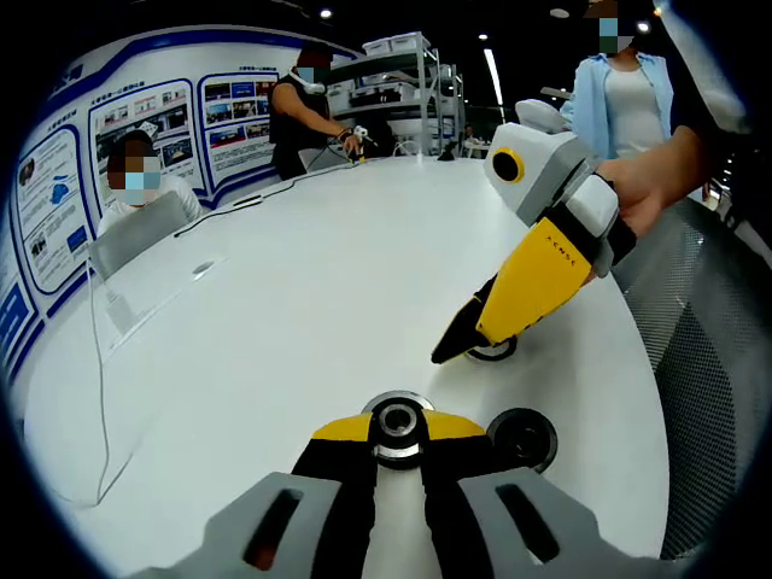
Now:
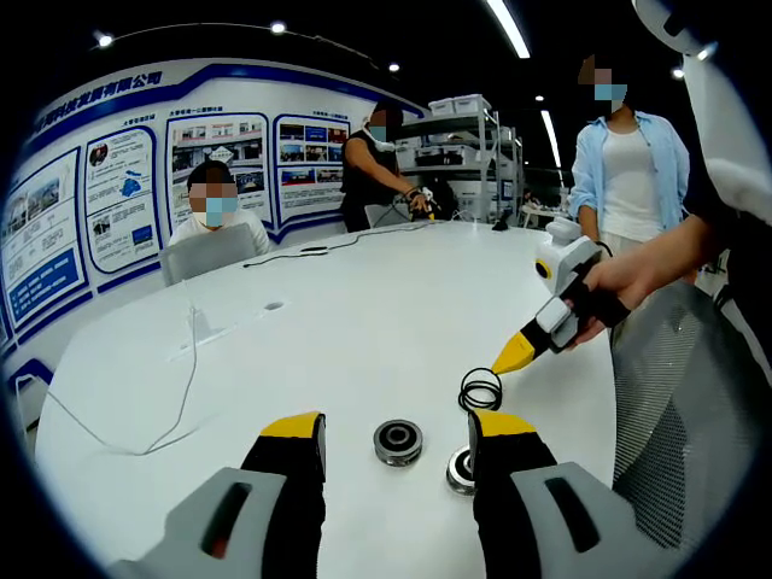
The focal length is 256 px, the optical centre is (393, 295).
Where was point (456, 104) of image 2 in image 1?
[393, 43]
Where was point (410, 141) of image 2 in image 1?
[343, 84]
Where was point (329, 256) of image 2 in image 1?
[264, 205]
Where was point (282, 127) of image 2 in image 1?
[207, 88]
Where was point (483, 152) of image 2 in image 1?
[422, 89]
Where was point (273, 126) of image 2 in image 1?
[197, 89]
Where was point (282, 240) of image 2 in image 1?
[217, 205]
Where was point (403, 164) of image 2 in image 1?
[336, 108]
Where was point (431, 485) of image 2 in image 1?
hidden
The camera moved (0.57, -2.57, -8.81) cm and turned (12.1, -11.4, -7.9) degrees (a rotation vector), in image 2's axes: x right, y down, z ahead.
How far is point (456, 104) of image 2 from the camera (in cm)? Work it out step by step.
Match in image 1: (393, 43)
Lens distortion: too large to triangulate
Depth by eye ≈ 199.9 cm
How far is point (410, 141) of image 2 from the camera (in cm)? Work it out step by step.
Match in image 1: (343, 84)
Lens distortion: too large to triangulate
Depth by eye ≈ 289.4 cm
